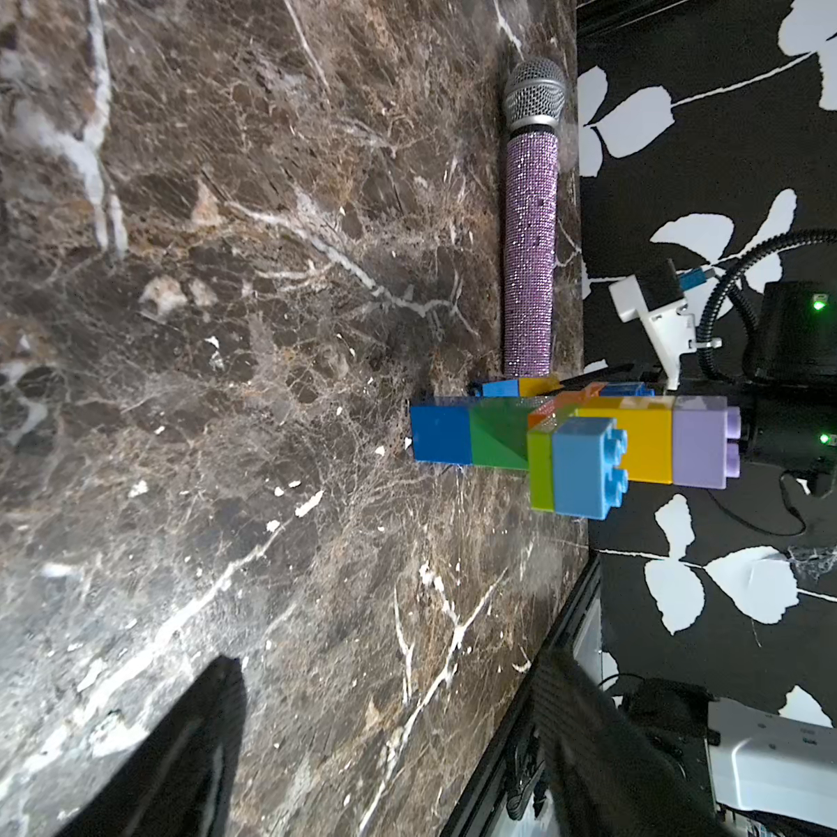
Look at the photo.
Is the blue toy block seen at 574,443 positioned less than 30 cm from the arm's fingertips? Return a boolean.

true

